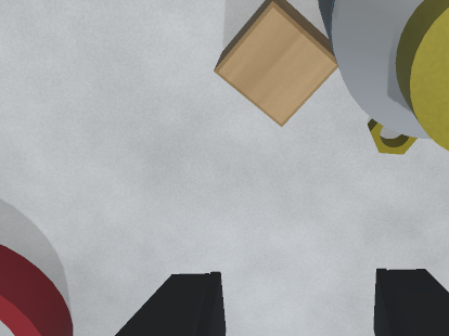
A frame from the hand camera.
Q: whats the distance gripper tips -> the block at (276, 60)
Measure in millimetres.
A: approx. 91 millimetres
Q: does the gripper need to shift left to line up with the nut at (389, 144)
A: no
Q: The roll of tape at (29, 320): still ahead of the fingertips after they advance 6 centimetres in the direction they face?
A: yes
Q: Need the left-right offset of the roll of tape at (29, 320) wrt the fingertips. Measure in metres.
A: left by 0.105 metres
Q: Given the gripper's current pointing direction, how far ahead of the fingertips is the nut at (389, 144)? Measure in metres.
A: approx. 0.112 metres
